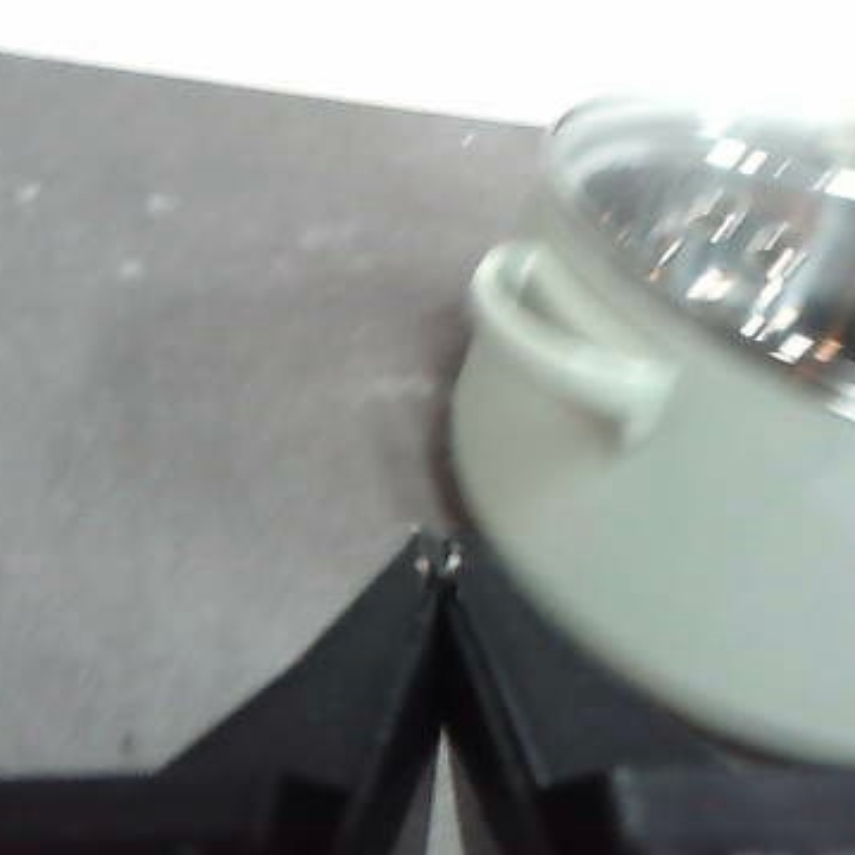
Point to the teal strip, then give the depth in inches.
Teal strip not visible.
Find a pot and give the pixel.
(729,537)
